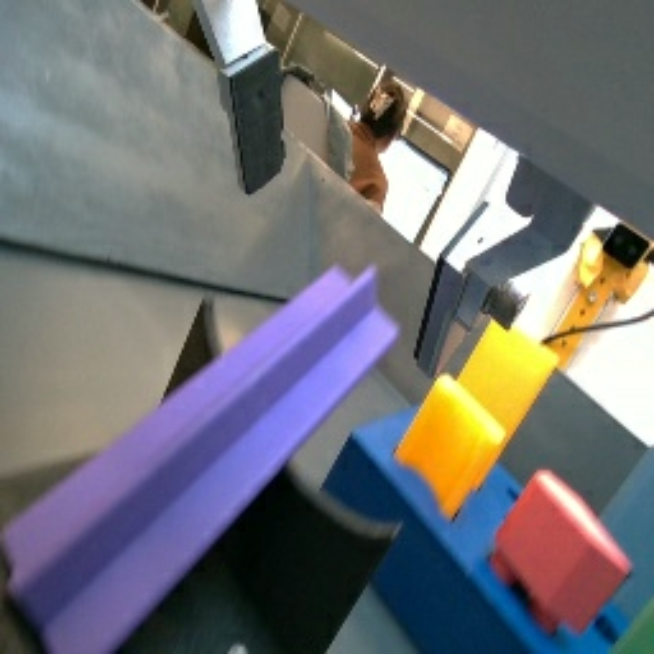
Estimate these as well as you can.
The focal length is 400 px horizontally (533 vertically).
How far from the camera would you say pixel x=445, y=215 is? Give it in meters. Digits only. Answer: 1.897
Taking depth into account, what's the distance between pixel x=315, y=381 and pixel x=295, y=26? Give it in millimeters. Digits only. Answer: 4651
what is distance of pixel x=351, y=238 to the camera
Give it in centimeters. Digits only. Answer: 63.4
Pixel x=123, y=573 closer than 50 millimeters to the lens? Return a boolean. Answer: False
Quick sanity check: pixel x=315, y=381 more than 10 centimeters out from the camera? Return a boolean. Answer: True
